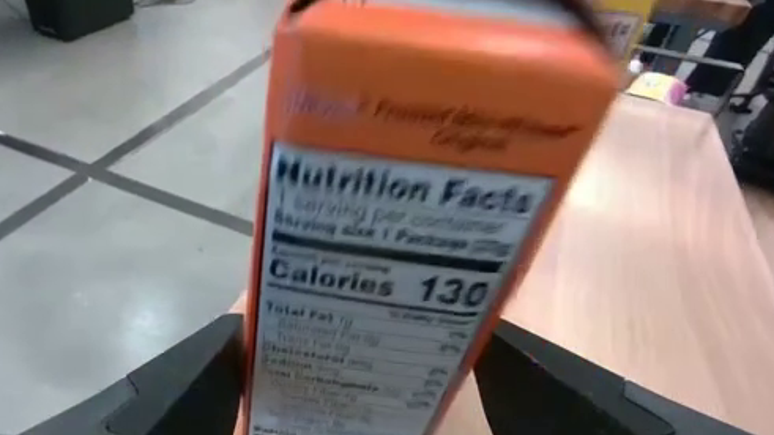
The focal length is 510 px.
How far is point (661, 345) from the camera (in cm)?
18.4
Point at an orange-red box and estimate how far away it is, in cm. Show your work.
Pixel: (394, 278)
Edge pixels: (257, 216), (537, 243)
Span in pixels = √((537 − 257)² + (243 − 216)²) = 281 px
Actual span ≈ 4.0 cm
Depth = focal length × actual span ÷ span in pixels = 510 × 4.0 ÷ 281 = 7.3 cm
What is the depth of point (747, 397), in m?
0.169
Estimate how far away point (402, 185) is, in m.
0.067
